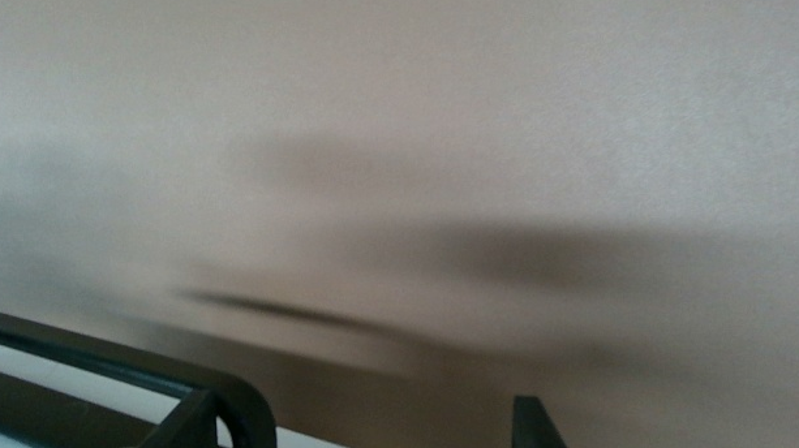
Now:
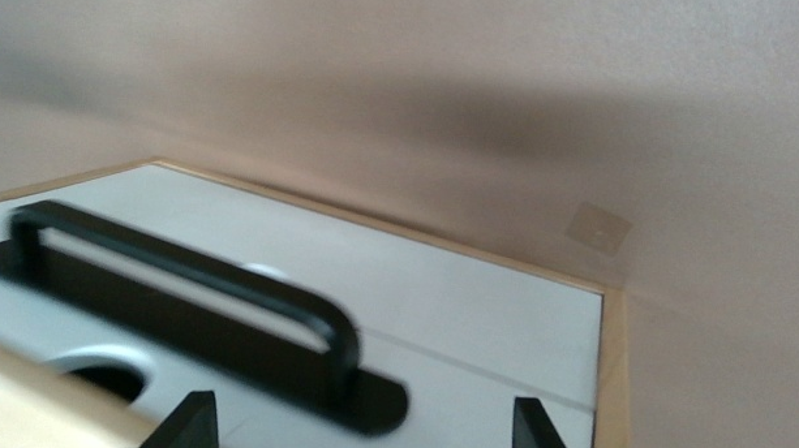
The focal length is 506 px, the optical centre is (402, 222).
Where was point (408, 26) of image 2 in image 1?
[374, 274]
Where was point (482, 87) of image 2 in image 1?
[446, 332]
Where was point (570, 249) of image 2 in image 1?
out of view
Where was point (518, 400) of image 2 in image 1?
on the gripper
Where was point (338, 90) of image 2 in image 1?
[311, 329]
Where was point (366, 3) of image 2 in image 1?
[336, 252]
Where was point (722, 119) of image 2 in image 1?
[681, 369]
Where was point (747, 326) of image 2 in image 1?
out of view
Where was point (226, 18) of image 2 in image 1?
[212, 261]
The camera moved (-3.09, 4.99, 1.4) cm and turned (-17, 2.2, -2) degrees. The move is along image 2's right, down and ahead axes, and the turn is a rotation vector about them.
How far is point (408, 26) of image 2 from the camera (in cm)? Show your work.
Same point in image 1: (374, 274)
Lens distortion: small
Without the rotation = (374, 274) rotated by (17, -2.2, 2) degrees = (355, 121)
Parallax in y = 121 - 26 = 95 px
Pixels from centre = 121 - 222 = -101 px
Depth = (focal length * move down - pixels from centre * move ahead) / parallax = (506 * 4.99 - (-101) * 1.4) / 95 = (2524.94 - (-141.4)) / 95 = 2666.34 / 95 = 28.1 cm
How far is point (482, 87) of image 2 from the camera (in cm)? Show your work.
Same point in image 1: (446, 332)
Lens distortion: small
Without the rotation = (446, 332) rotated by (17, -2.2, 2) degrees = (424, 181)
Parallax in y = 181 - 87 = 94 px
Pixels from centre = 181 - 222 = -41 px
Depth = (focal length * move down - pixels from centre * move ahead) / parallax = (506 * 4.99 - (-41) * 1.4) / 94 = (2524.94 - (-57.4)) / 94 = 2582.34 / 94 = 27.5 cm
